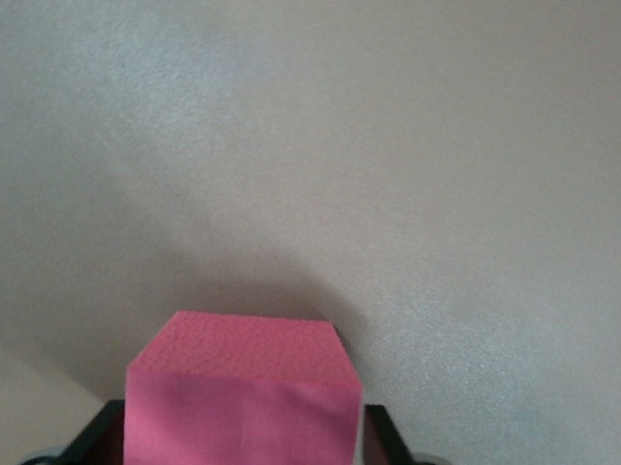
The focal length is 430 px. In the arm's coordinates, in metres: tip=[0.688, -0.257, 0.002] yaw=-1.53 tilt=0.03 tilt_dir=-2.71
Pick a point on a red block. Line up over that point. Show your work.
Red block: pixel (238, 432)
Spot straight below the gripper: (248, 421)
Offset right in the image ≈ 0.002 m
Offset up in the image ≈ 0.027 m, ignoring height (the point only appears below the landing spot because of the viewpoint)
Image right, in the arm's axes = (cos(yaw), sin(yaw)) = (cos(-1.53), sin(-1.53)) = (0.041, -0.999)
Image up, in the arm's axes = (-sin(yaw), cos(yaw)) = (0.999, 0.041)
Move = offset right × image right + offset up × image up = 0.002 × (0.041, -0.999) + 0.027 × (0.999, 0.041) = (0.027, -0.001) m
Target = tip + move = (0.688, -0.257) + (0.027, -0.001) = (0.715, -0.258) m
Length of the move = √(0.027² + (-0.001)²) = 0.027 m
Lined up before the move (within 0.02 m)? 0.027 ≥ 0.02, so no
